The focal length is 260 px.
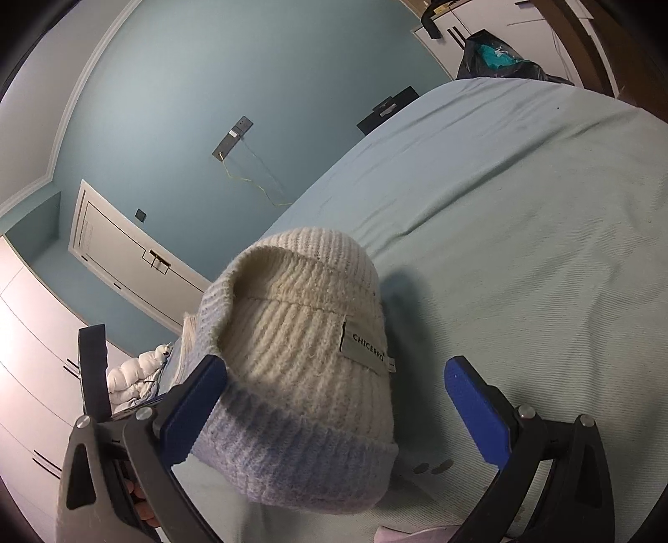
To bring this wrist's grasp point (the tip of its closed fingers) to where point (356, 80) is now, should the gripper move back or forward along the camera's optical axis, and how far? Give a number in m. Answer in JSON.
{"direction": "forward", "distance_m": 1.229}

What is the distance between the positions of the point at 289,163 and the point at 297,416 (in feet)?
6.100

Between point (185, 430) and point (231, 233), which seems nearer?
point (185, 430)

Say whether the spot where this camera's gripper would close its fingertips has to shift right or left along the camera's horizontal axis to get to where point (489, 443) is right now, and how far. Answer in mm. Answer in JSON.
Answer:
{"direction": "right", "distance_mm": 57}

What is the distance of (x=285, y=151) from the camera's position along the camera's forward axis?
1.618 meters

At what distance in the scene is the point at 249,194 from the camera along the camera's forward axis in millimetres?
1757

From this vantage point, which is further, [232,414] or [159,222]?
[159,222]

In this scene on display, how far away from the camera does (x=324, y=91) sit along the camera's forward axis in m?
1.387

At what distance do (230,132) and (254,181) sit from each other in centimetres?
41.9

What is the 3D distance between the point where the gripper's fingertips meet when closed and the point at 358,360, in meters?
0.017

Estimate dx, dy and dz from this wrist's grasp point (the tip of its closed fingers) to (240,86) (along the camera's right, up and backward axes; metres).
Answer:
(-0.644, 1.412, -1.137)

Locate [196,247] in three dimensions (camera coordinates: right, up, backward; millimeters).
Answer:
(-1153, 331, -1915)

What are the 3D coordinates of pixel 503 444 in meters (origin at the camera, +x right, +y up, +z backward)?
(0.057, -0.053, -0.060)

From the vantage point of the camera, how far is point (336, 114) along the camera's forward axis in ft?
4.920

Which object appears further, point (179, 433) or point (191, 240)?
point (191, 240)

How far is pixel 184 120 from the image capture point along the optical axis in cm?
131.3

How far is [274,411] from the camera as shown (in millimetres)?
104

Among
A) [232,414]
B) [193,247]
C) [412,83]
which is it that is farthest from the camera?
[193,247]

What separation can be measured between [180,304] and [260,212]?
1122 millimetres

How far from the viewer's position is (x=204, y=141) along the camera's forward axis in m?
1.447

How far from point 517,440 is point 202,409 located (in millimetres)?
119

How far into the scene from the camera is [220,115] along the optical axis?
1360 millimetres

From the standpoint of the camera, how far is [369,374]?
5.49 inches

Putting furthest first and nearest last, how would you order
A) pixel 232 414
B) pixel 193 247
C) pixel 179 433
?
pixel 193 247 → pixel 232 414 → pixel 179 433

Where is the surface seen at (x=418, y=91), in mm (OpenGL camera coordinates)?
(626, 1458, -1424)

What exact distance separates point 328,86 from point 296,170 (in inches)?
26.72

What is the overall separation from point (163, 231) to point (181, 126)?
871 millimetres
